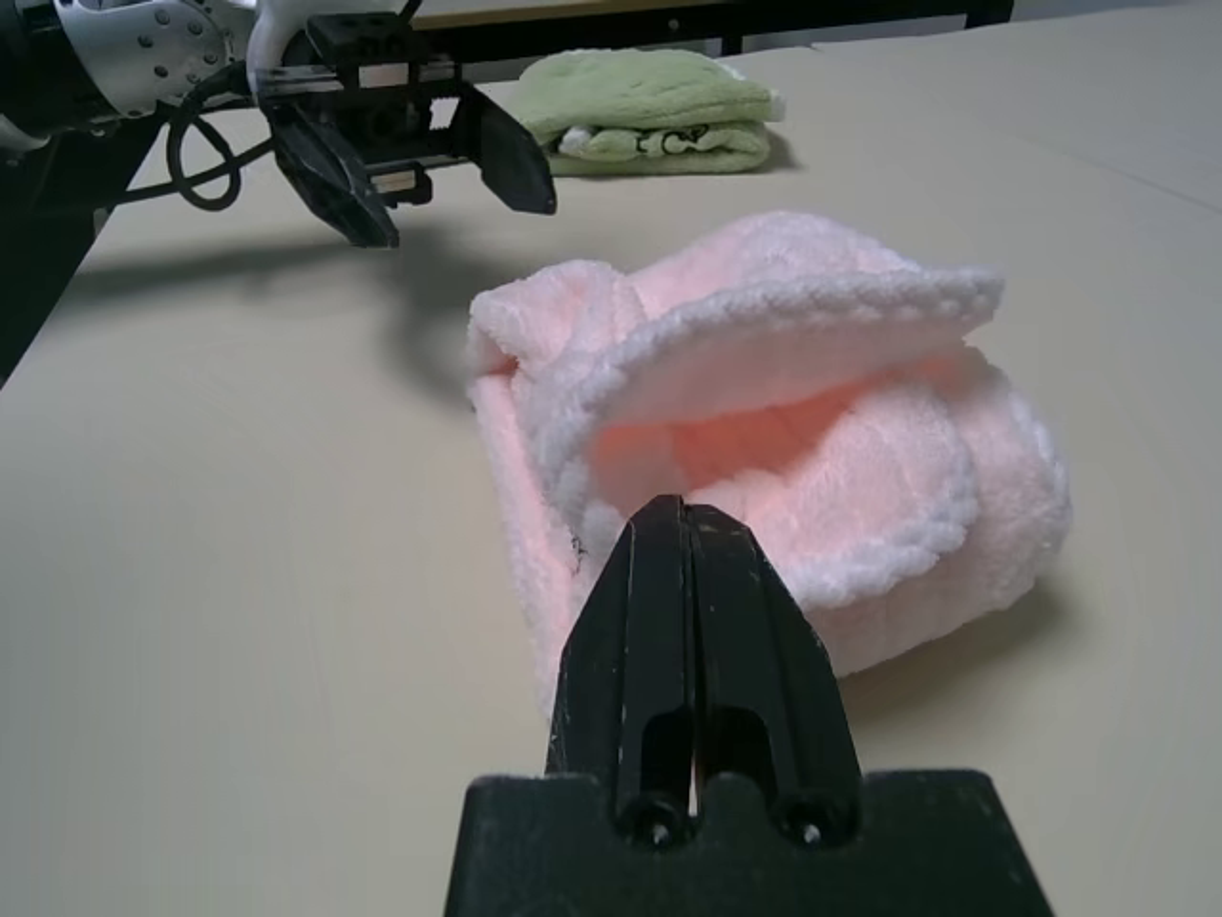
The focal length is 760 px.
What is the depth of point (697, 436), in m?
0.158
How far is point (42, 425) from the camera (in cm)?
27.6
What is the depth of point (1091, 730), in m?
0.170
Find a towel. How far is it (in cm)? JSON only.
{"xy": [783, 377], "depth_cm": 15.3}
